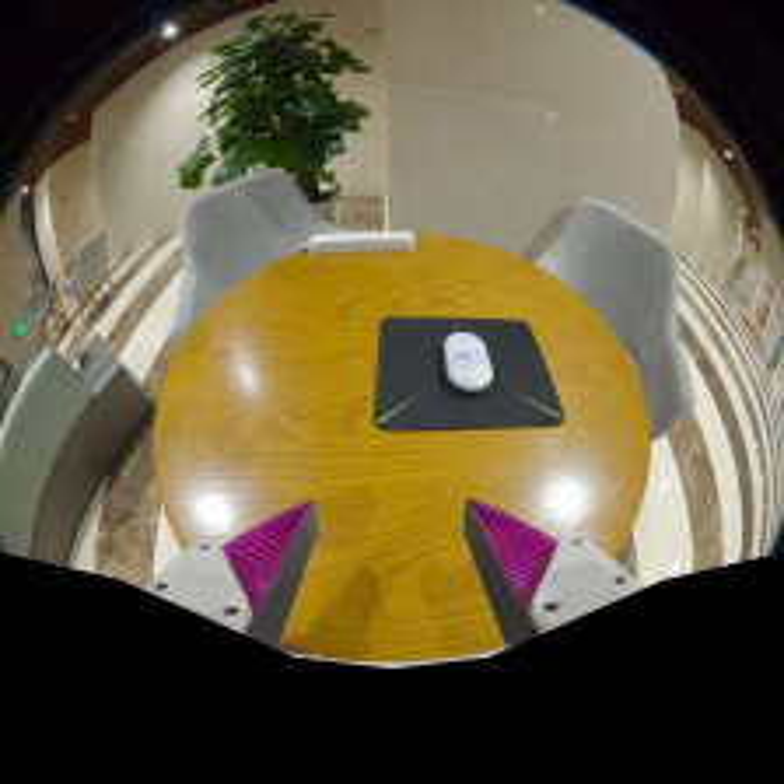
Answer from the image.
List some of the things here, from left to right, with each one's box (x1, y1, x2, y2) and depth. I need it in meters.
1. gray chair: [172, 168, 340, 343]; 0.964 m
2. white rectangular box: [304, 231, 416, 256]; 0.612 m
3. black mouse pad: [374, 315, 564, 430]; 0.390 m
4. white computer mouse: [444, 332, 494, 392]; 0.389 m

